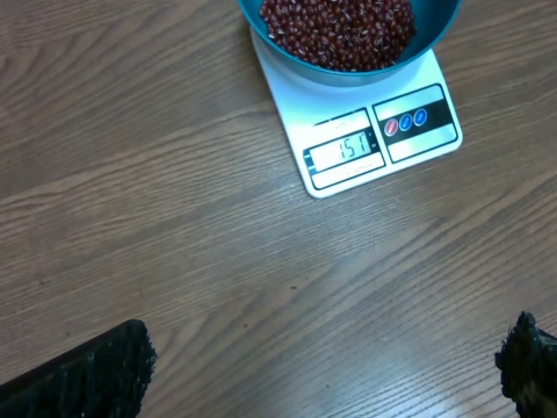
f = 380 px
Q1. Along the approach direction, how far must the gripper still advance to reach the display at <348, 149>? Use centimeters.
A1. 25.5 centimeters

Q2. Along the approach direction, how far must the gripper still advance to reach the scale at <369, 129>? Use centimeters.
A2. 26.4 centimeters

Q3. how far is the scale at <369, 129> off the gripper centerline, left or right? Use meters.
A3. 0.031 meters right

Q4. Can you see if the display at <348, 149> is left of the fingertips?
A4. no

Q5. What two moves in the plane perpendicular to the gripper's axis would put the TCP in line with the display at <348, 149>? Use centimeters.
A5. 1.2 centimeters right, 2.7 centimeters down

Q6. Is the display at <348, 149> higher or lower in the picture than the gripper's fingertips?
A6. higher

